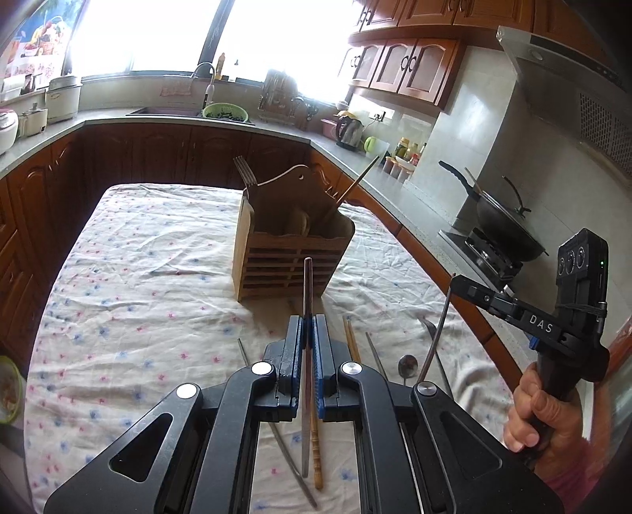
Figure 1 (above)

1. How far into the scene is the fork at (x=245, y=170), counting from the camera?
Around 281 millimetres.
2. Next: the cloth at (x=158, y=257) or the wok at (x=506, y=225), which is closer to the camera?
Looks like the cloth.
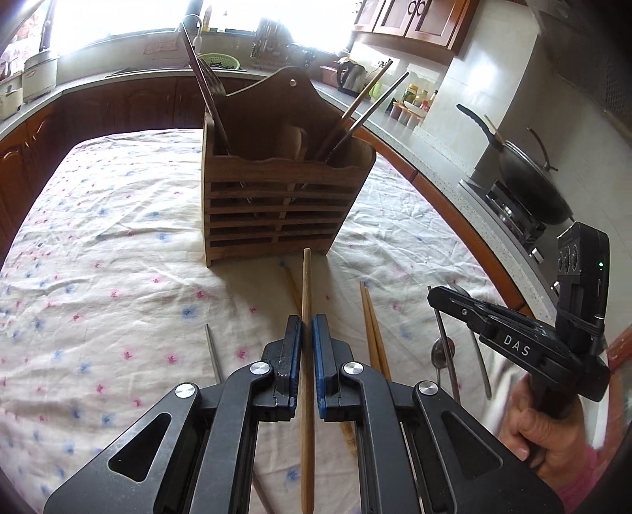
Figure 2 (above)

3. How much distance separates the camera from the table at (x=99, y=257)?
That's 187 millimetres.
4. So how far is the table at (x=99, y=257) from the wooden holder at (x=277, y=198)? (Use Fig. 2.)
approx 197 millimetres
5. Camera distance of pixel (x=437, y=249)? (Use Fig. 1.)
615 millimetres.
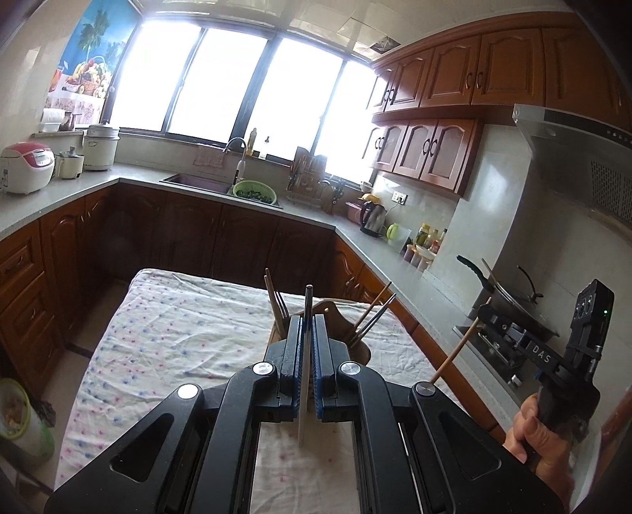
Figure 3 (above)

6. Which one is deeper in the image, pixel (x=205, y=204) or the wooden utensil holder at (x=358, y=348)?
Pixel (x=205, y=204), I'd say.
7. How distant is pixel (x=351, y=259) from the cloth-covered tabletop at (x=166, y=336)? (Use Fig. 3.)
approx 1040 millimetres
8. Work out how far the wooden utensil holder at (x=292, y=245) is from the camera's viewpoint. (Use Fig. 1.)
Close to 304 millimetres.
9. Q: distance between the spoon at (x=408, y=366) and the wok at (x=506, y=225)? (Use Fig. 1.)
Just about 577 millimetres.
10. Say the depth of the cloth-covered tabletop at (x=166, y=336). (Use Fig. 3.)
It's 396 millimetres away.
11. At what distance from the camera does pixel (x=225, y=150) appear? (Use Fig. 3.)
The depth is 1666 millimetres.
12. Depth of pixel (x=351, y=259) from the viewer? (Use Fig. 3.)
About 1287 millimetres from the camera.
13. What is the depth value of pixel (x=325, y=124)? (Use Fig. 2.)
It's roughly 217 millimetres from the lens.
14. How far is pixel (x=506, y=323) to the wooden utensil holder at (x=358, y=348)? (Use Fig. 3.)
They're about 238 millimetres apart.
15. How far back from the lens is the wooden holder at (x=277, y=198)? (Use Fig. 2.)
About 200 millimetres.
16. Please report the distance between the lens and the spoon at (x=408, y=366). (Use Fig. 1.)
Its depth is about 313 millimetres.
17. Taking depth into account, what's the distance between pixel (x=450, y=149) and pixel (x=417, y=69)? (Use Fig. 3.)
roughly 674 millimetres
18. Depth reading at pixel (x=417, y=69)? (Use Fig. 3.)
1107 millimetres or so.
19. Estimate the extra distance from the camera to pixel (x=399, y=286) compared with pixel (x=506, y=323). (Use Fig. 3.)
735 millimetres more distance.
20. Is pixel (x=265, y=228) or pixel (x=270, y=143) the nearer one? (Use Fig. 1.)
Pixel (x=265, y=228) sits closer.
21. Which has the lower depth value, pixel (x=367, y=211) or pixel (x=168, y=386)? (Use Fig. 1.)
Pixel (x=168, y=386), by the look of it.
